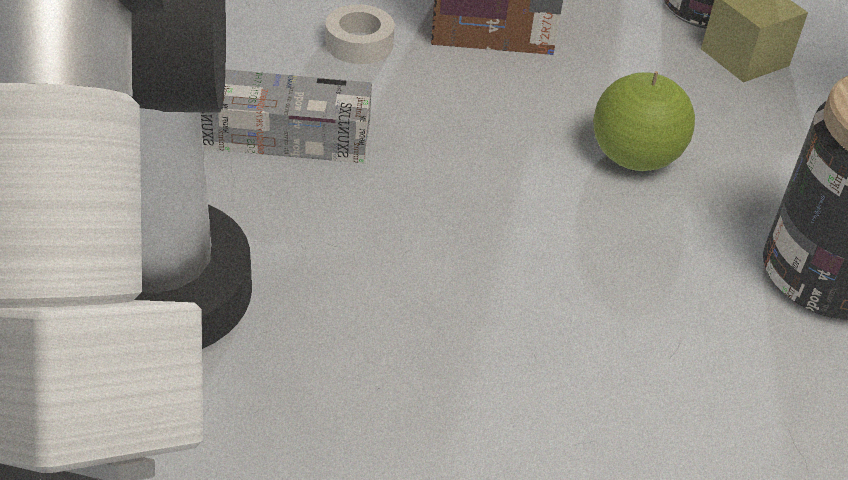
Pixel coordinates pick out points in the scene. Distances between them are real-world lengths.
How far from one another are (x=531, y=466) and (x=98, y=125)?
1.125 feet

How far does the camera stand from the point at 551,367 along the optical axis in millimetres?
679

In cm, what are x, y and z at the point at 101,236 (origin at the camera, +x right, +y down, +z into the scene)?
(-10.4, -0.1, 37.2)

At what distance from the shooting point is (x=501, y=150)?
32.28 inches

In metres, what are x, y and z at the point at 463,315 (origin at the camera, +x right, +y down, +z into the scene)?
(0.024, 0.046, 0.704)

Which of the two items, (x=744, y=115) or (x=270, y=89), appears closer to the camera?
(x=270, y=89)

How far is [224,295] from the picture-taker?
65.7 centimetres

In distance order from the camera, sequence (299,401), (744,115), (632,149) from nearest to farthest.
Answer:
(299,401)
(632,149)
(744,115)

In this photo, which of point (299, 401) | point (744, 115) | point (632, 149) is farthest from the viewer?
point (744, 115)

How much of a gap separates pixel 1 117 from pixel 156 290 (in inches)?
11.85

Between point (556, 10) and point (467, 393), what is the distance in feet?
1.15

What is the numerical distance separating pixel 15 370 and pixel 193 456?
0.28 m

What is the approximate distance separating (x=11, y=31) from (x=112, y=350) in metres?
0.10

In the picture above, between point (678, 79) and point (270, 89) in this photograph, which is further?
point (678, 79)

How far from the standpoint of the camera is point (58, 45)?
0.37 metres

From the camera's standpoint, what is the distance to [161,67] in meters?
0.54

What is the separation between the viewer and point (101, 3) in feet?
1.24

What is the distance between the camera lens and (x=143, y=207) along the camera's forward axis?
60.7cm

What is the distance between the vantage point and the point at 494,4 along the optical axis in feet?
2.88

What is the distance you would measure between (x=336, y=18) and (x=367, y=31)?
3.1cm

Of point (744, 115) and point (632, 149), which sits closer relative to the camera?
point (632, 149)

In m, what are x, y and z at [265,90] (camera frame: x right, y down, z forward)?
(-0.108, -0.102, 0.789)

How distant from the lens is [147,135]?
576 mm
